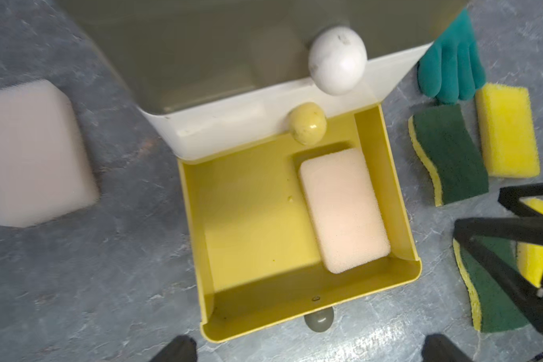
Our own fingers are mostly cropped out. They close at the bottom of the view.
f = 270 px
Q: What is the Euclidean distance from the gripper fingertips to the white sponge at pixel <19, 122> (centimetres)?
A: 30.3 centimeters in a straight line.
